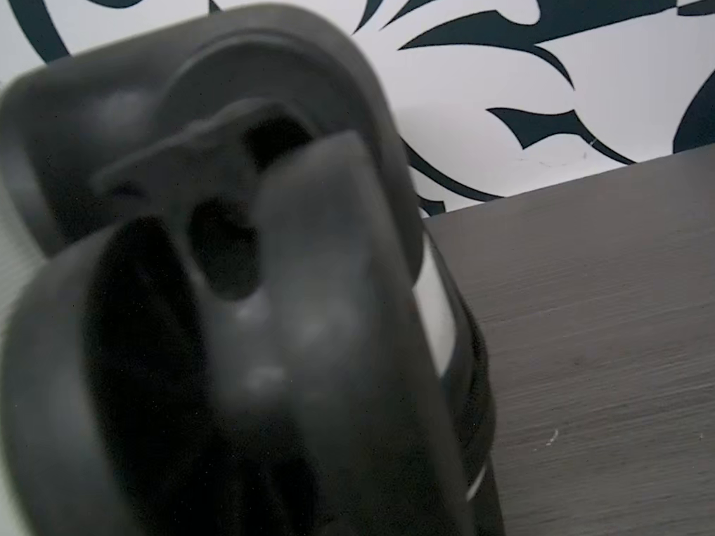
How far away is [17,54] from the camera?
540mm

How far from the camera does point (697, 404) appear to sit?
0.237 meters

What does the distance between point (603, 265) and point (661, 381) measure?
5.04 inches

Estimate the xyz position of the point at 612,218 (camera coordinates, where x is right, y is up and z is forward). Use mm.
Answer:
(236, 43, 415)

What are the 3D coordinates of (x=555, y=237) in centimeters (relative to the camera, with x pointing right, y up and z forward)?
(18.4, 2.6, 42.0)

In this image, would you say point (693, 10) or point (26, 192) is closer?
point (26, 192)

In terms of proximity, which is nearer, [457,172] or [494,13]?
[494,13]

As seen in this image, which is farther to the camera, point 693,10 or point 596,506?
point 693,10

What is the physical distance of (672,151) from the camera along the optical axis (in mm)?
501

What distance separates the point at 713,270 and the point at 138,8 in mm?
561

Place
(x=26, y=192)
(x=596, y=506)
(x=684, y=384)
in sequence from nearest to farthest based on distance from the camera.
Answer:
(x=26, y=192)
(x=596, y=506)
(x=684, y=384)

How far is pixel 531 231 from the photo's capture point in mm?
440

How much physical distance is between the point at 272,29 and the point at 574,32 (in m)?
0.468

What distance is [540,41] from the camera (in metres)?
0.472

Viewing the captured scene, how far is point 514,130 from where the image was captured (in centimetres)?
51.3

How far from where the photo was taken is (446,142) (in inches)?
20.82

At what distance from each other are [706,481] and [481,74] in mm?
408

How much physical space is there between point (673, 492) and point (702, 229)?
244mm

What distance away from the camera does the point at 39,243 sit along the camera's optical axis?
95 mm

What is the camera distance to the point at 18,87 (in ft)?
0.330

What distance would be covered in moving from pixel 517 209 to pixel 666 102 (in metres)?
0.195

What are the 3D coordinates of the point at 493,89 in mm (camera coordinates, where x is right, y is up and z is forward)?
(145, 175, 497)

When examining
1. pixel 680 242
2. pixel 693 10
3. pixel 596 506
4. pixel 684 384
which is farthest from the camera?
pixel 693 10
